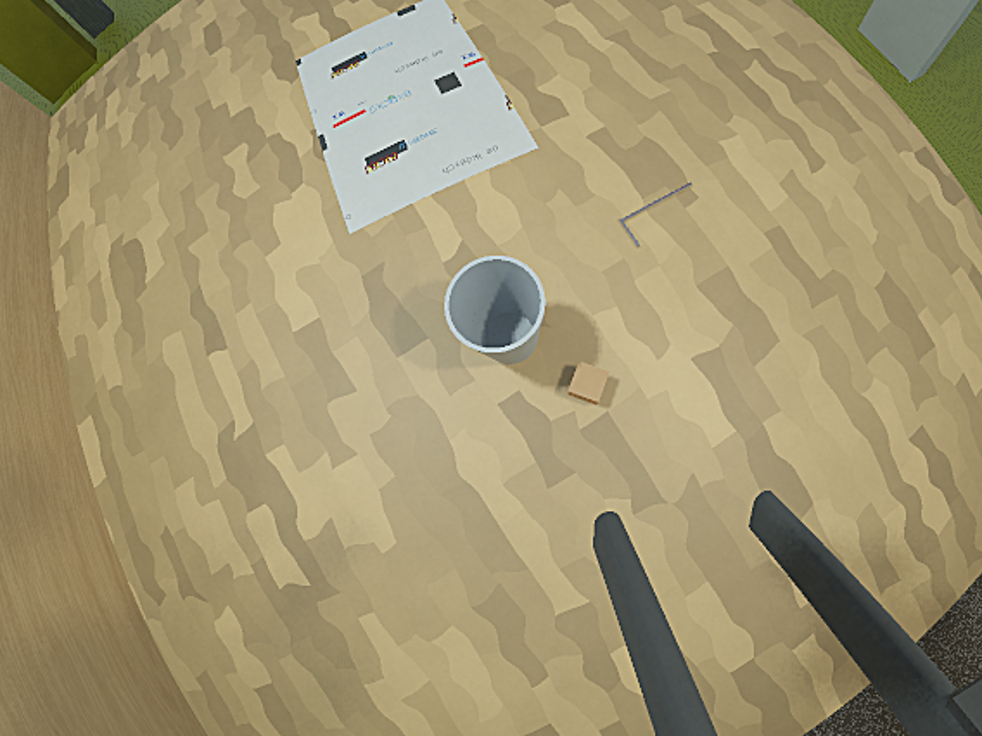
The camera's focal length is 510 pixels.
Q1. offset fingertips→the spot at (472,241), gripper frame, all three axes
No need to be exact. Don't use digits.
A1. left: five centimetres / up: five centimetres / forward: thirty-nine centimetres

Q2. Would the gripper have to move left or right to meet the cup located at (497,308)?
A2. left

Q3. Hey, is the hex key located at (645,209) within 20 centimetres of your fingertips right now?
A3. nope

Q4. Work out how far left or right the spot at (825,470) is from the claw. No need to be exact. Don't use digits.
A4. right: twenty-six centimetres

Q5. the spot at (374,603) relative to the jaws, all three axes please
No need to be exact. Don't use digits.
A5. left: fifteen centimetres / down: twenty-six centimetres / forward: twenty-five centimetres

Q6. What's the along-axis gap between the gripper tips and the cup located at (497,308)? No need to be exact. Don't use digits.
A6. thirty-three centimetres

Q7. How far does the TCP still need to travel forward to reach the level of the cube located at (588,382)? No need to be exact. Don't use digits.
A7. twenty-nine centimetres

